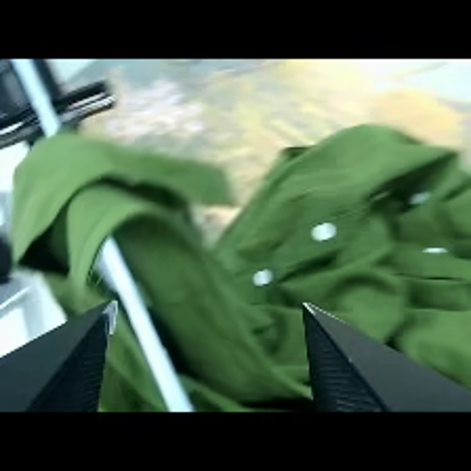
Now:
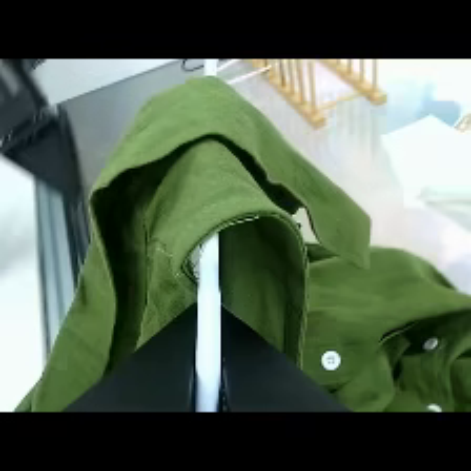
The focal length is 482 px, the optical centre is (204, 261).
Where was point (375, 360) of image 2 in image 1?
[368, 222]
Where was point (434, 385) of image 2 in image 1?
[426, 233]
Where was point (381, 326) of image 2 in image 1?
[367, 194]
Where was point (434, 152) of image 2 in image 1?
out of view
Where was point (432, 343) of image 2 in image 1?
[418, 198]
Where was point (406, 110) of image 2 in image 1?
out of view
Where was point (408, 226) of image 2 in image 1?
[387, 103]
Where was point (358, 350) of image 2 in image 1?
[350, 219]
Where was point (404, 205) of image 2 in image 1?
[381, 85]
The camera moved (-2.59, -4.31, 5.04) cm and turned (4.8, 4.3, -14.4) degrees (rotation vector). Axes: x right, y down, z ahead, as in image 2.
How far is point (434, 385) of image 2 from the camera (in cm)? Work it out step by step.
In image 1: (426, 233)
Lens distortion: small
With the camera's turn undone = (426, 233) rotated by (-4.8, -4.3, 14.4) degrees = (380, 323)
Disparity in y = 323 − 385 = -62 px
Pixels from centre = 323 − 261 = 62 px
Depth = (focal length × move down − pixels from centre × move ahead) ÷ disparity = (482 × (-4.31) − 62 × 5.04) ÷ (-62) = (-2077.42 − 312.48) ÷ (-62) = -2389.9 ÷ (-62) = 38.5 cm
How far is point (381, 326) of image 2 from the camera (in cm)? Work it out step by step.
In image 1: (367, 194)
Lens distortion: small
With the camera's turn undone = (367, 194) rotated by (-4.8, -4.3, 14.4) degrees = (333, 272)
Disparity in y = 272 − 326 = -54 px
Pixels from centre = 272 − 261 = 11 px
Depth = (focal length × move down − pixels from centre × move ahead) ÷ disparity = (482 × (-4.31) − 11 × 5.04) ÷ (-54) = (-2077.42 − 55.44) ÷ (-54) = -2132.86 ÷ (-54) = 39.5 cm
